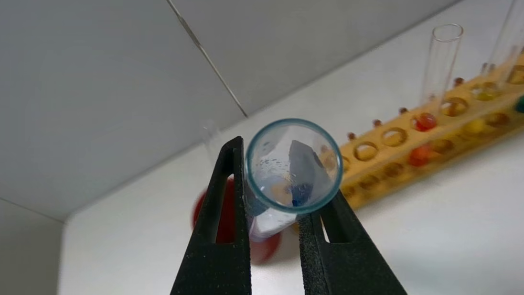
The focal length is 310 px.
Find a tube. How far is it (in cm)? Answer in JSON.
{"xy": [447, 33], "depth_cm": 21.4}
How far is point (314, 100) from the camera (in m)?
0.47
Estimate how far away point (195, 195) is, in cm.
48.0
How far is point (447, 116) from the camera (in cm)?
29.1
